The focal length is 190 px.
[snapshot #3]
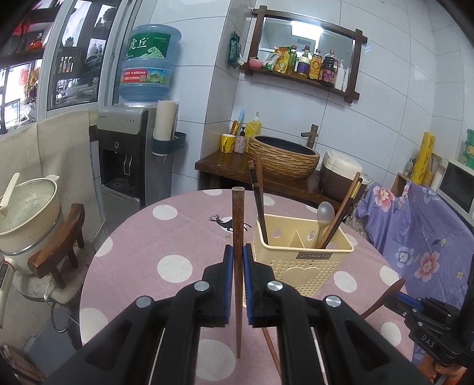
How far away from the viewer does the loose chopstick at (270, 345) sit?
21.3 centimetres
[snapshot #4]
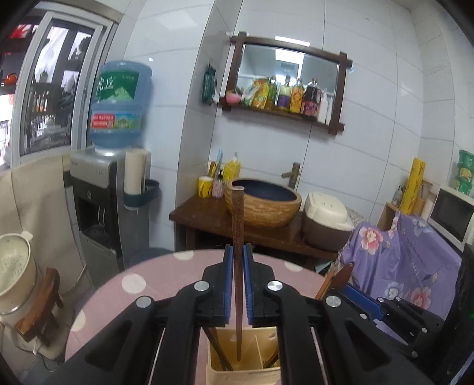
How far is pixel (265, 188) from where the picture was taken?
107.1 centimetres
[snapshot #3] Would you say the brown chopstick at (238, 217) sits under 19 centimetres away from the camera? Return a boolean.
true
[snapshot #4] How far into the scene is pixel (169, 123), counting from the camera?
77.9 centimetres
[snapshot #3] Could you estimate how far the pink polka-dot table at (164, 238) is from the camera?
39.5 centimetres
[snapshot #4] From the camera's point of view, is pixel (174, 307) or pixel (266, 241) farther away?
pixel (266, 241)
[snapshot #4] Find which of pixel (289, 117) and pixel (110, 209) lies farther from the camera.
pixel (289, 117)
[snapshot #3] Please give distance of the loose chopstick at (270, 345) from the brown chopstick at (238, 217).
24.8 centimetres
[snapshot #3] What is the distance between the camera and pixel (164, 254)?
35.4 centimetres
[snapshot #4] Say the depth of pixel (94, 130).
58.1 centimetres
